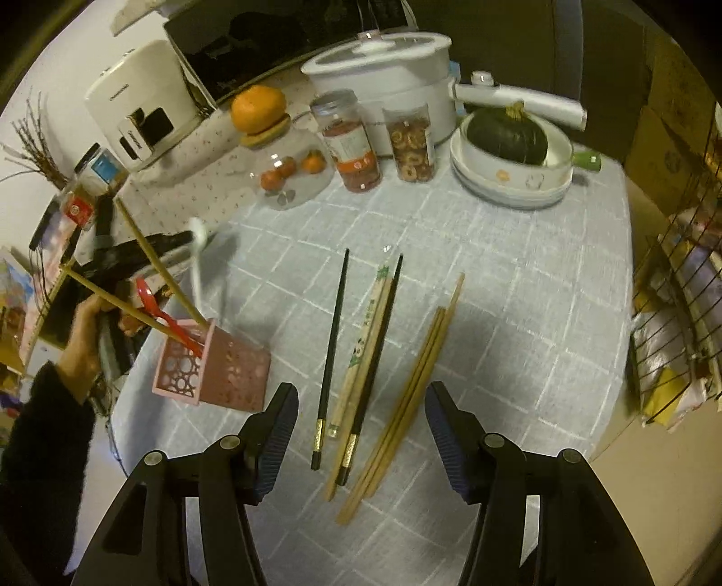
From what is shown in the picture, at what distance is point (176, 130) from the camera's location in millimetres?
401

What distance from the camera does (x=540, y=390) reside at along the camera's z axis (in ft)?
0.694

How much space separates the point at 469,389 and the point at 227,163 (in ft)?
2.137

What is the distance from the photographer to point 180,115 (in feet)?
1.259

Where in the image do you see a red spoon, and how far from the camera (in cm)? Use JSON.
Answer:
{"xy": [167, 316], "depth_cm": 21.9}

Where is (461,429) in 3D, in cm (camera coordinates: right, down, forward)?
(3.3, 3.8, 8.5)

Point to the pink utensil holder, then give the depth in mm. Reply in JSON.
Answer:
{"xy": [226, 370], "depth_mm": 228}

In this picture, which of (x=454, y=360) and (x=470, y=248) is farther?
(x=470, y=248)

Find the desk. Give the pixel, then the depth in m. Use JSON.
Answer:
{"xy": [519, 289], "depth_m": 0.254}

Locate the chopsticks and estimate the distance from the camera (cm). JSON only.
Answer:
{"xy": [364, 361], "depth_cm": 26.6}

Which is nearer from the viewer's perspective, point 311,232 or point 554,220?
point 554,220

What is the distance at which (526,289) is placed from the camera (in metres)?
0.252

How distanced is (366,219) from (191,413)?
346 mm

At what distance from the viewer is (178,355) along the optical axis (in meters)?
0.238

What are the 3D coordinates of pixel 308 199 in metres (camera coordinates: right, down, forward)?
(-0.084, -0.182, 0.397)

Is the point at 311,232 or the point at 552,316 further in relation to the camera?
the point at 311,232

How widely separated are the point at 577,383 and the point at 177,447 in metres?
0.476

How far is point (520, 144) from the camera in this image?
22.2 cm

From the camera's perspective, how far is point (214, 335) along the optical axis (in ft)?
0.700

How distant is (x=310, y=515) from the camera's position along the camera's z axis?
218mm

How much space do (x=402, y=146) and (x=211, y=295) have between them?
0.340 m
